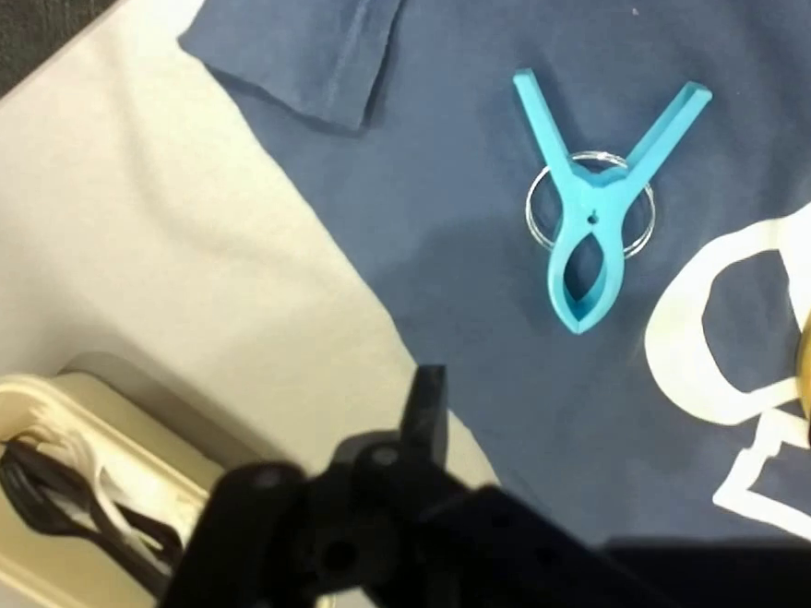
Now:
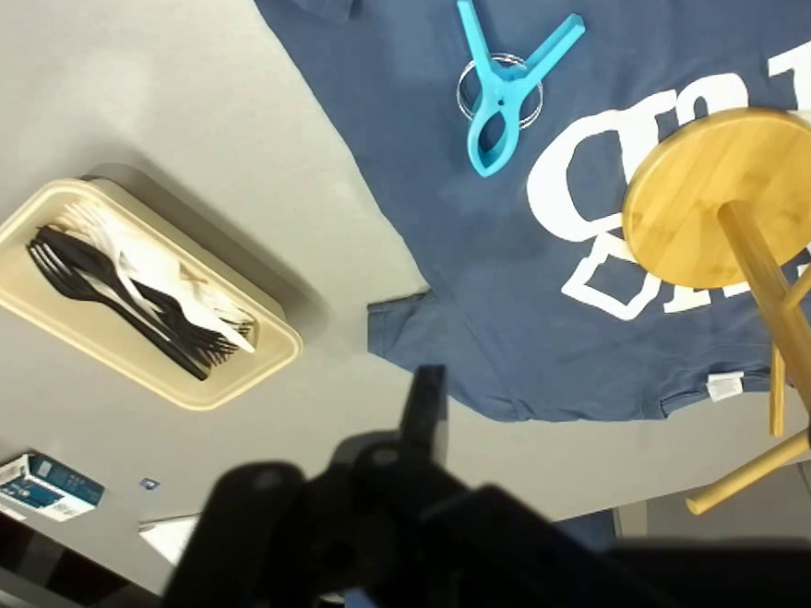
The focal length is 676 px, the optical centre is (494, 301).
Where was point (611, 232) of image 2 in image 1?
[782, 407]
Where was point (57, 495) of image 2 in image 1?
out of view
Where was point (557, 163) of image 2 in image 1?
[687, 308]
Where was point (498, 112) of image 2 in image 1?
[590, 234]
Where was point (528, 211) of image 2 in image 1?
[650, 383]
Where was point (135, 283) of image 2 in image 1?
[121, 509]
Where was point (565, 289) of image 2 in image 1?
[718, 497]
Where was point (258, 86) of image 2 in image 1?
[262, 234]
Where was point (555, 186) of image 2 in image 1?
[688, 343]
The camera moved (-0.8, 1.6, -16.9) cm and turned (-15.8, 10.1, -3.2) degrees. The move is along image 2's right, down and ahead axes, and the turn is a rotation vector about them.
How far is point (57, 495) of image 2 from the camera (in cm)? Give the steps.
Match in image 1: out of view, so can't triangulate
Estimated depth: about 77.1 cm
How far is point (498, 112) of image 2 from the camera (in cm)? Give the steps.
Match in image 1: (590, 234)
Lens distortion: small
Without the rotation = (590, 234) rotated by (15.8, -10.1, 3.2) degrees = (481, 39)
Shift in y = 39 - 112 = -73 px
Pixels from centre = 39 - 301 = -262 px
Depth = (focal length * move down - pixels from centre * move ahead) / shift = (676 * 1.6 - (-262) * (-16.9)) / (-73) = (1081.6 - 4427.8) / (-73) = -3346.2 / (-73) = 45.8 cm
